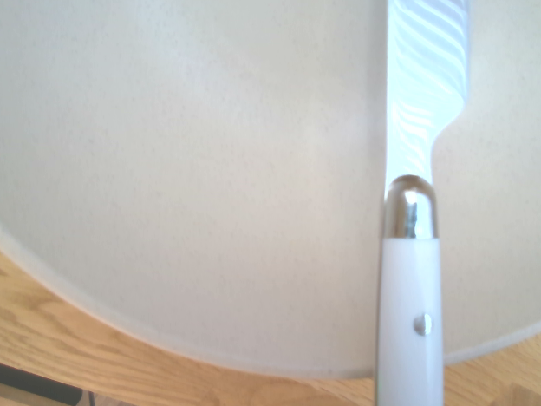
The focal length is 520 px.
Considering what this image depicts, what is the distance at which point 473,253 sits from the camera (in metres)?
0.151

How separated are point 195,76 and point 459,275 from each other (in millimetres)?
95

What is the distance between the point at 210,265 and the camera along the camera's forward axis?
5.39 inches

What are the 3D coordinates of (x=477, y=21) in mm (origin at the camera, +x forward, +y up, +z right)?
(167, 57, 65)

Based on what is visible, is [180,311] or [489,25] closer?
[180,311]

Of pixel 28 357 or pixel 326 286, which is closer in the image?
pixel 326 286

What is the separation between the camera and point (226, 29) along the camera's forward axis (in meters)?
0.158

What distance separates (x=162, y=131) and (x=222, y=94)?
0.024 meters

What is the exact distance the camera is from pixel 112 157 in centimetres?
13.4

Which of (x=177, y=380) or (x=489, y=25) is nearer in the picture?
(x=489, y=25)

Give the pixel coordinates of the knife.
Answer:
(409, 315)

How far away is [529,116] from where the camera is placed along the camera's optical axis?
0.167m

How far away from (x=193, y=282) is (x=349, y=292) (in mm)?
46

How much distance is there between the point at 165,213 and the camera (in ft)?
0.454

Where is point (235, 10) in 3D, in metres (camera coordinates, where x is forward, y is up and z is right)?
(0.155, 0.057, -0.010)

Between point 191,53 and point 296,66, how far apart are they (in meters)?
0.034

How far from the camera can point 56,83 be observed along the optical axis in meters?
0.127

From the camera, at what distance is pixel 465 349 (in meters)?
0.129
